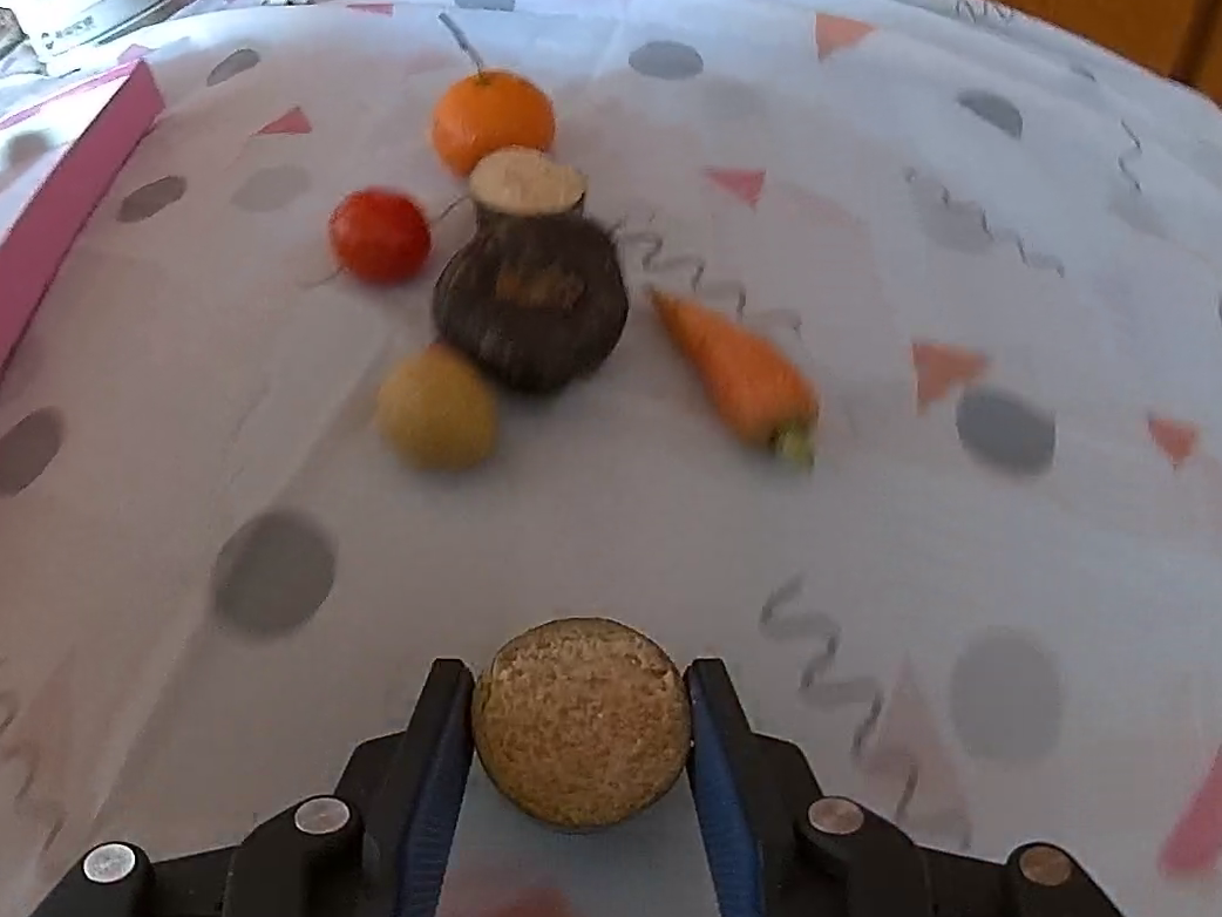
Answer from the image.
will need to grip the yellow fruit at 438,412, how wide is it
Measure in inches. about 1.0 in
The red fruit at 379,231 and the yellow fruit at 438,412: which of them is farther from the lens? the red fruit
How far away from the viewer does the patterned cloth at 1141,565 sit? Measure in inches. about 5.6 in
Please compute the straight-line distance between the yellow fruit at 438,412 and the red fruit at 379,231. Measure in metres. about 0.068 m
